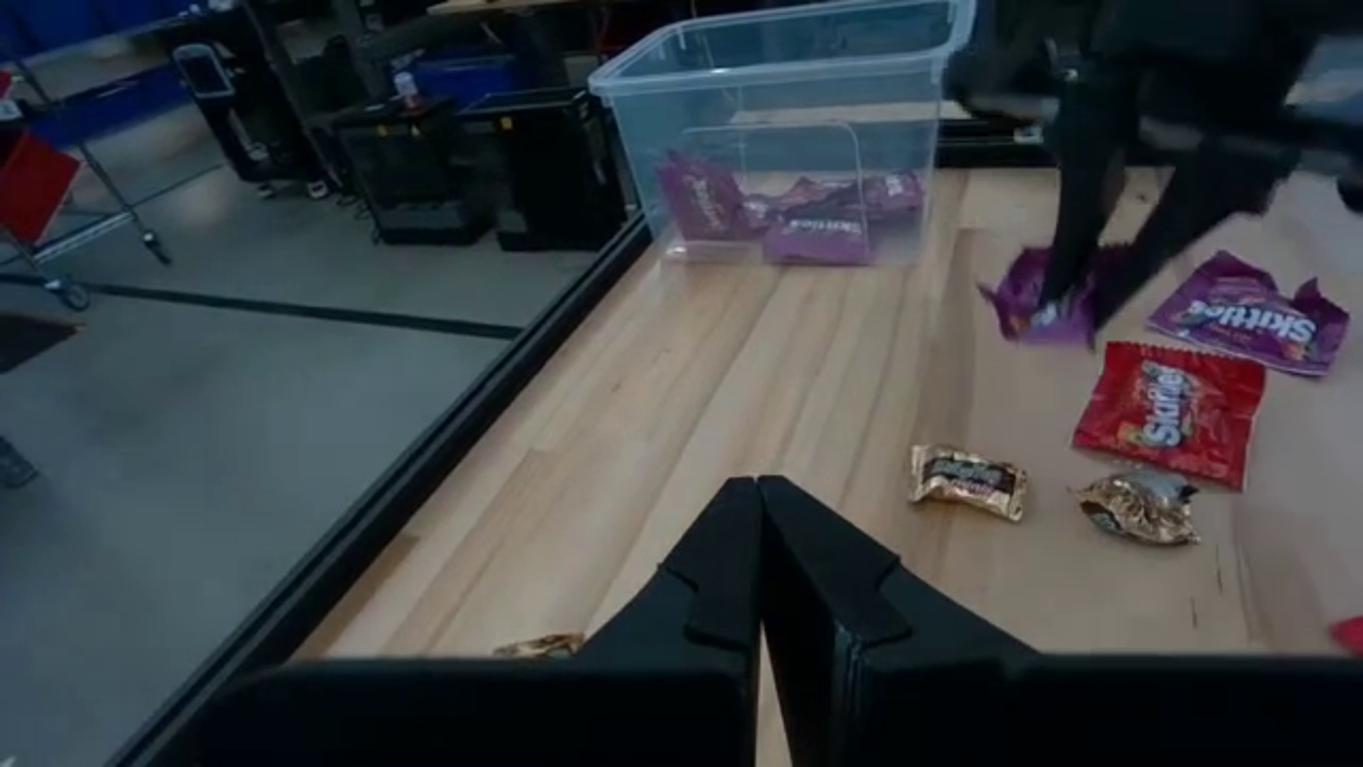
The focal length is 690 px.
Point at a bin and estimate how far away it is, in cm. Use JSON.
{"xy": [774, 103], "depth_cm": 45.2}
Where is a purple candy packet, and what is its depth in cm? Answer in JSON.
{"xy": [816, 237], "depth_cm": 51.1}
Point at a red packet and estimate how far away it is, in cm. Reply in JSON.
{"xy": [1172, 408], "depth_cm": 33.2}
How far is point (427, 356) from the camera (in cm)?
220.6
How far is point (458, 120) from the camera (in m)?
2.596
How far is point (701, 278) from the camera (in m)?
0.538
